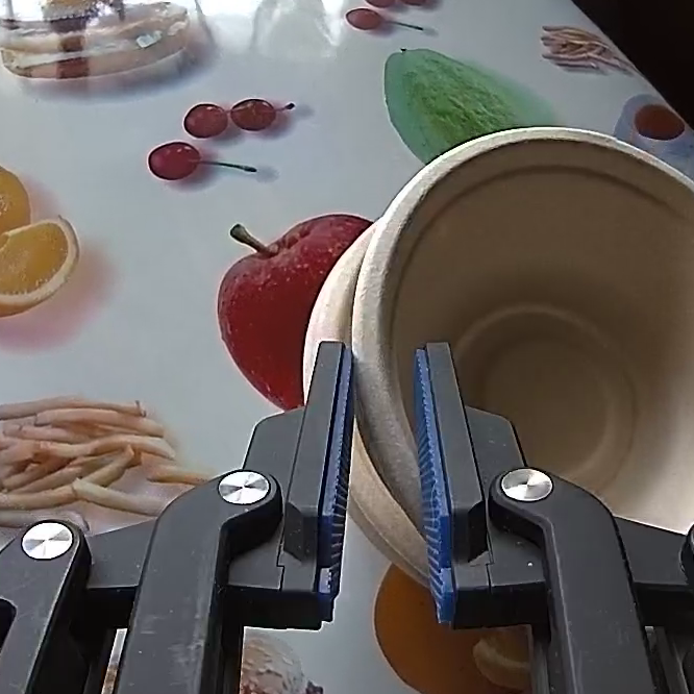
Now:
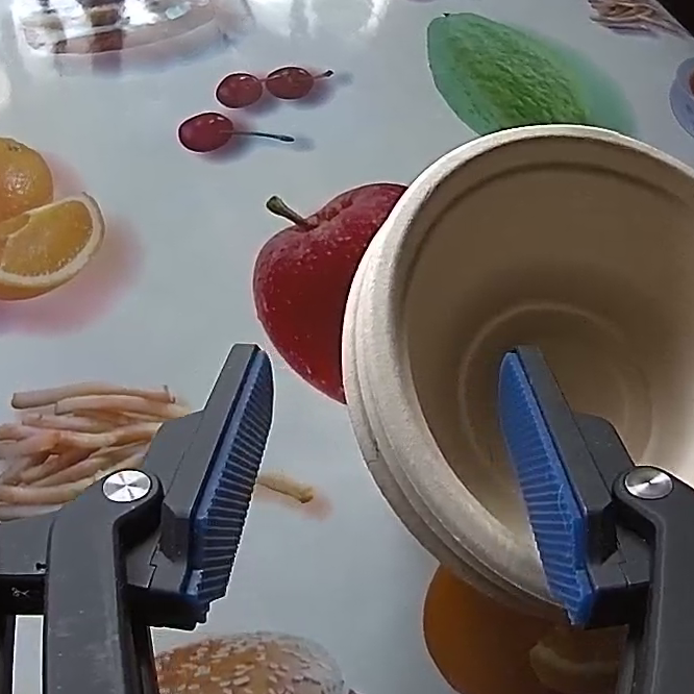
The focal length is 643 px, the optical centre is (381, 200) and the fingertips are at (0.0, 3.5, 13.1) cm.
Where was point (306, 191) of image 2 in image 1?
[268, 220]
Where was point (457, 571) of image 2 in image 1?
[409, 570]
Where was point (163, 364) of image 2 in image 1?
[134, 381]
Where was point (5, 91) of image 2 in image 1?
out of view
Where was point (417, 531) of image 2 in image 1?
[370, 532]
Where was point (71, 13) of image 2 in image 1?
[46, 37]
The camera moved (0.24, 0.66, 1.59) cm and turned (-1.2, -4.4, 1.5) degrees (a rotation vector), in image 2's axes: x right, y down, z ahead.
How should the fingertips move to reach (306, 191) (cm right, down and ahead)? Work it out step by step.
Same point in image 1: (268, 220)
Lens distortion: small
Corrected for the turn = (268, 220) rotated by (1.2, 4.4, -1.5) degrees = (319, 209)
Parallax in y = 209 − 191 = 18 px
Pixels from centre = 209 − 200 = 9 px
Depth = (focal length × move down − pixels from centre × move ahead) / parallax = (643 × 0.66 − 9 × 1.59) / 18 = (424.38 − 14.31) / 18 = 410.07 / 18 = 22.8 cm
Right of the camera = (x − centre x) × depth / focal length = (306 − 381) × 22.8 / 643 = -2.7 cm
Down from the camera = (y − centre y) × depth / focal length = (191 − 200) × 22.8 / 643 = -0.3 cm
From the fingertips = (right, down, depth) − fingertips = (-2.7, -0.3, 22.8) − (0.0, 3.5, 13.1) = (-2.7, -3.8, 9.7) cm
If I closed now, would that point be between the fingertips? no
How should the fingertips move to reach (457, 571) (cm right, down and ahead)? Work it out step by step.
Same point in image 1: (409, 570)
Lens distortion: too large to triangulate
Depth by eye ≈ 11.3 cm
Right of the camera ≈ 1.5 cm
Down from the camera ≈ 7.5 cm
From the fingertips = (right, down, depth) − fingertips = (1.5, 7.5, 11.3) − (0.0, 3.5, 13.1) = (1.5, 4.0, -1.8) cm
If I closed now, would that point be between the fingertips? no
